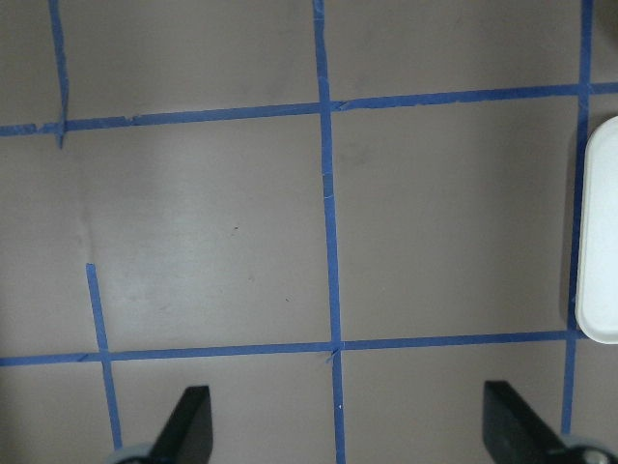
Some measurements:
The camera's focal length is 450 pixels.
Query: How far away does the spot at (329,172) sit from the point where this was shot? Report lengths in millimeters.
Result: 433 millimeters
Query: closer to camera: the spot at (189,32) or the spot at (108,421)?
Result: the spot at (189,32)
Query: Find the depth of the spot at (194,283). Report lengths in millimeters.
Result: 459 millimeters
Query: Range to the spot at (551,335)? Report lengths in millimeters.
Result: 456 millimeters
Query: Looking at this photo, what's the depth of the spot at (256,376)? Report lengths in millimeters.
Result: 476 millimeters
